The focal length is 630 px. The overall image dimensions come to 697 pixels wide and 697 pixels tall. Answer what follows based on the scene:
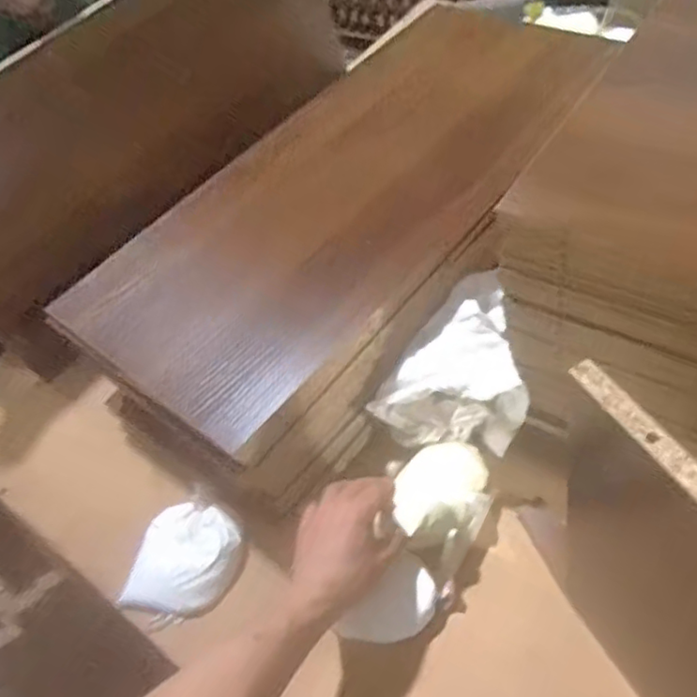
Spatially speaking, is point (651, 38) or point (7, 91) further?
point (7, 91)

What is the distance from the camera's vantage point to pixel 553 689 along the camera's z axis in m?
0.536

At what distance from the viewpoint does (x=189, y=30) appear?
96.5cm

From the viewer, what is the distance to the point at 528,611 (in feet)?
1.895

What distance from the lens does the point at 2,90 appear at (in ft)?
2.668

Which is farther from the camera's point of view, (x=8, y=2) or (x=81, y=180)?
(x=81, y=180)

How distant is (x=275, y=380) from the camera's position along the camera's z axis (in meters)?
0.599

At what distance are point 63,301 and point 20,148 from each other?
24.2 cm

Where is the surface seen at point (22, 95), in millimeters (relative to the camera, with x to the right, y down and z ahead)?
(-382, -296, 832)

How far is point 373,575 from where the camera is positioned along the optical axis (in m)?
0.542

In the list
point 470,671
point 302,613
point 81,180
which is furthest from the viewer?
point 81,180

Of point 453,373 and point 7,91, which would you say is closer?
point 453,373

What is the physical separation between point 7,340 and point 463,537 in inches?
28.05

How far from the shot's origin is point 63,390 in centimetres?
94.3

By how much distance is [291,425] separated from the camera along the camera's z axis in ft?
1.991

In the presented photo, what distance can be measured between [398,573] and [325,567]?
0.316 feet

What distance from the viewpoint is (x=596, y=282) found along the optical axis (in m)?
0.439

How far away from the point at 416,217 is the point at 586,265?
295mm

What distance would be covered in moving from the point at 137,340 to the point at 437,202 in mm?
353

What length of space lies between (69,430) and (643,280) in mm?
730

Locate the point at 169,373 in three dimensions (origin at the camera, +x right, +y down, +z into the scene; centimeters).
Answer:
(-17.6, 2.7, 65.1)

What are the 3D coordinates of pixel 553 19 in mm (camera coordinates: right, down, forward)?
(370, -584, 1157)

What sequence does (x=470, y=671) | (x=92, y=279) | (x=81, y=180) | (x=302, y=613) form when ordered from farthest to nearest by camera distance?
(x=81, y=180) > (x=92, y=279) > (x=470, y=671) > (x=302, y=613)
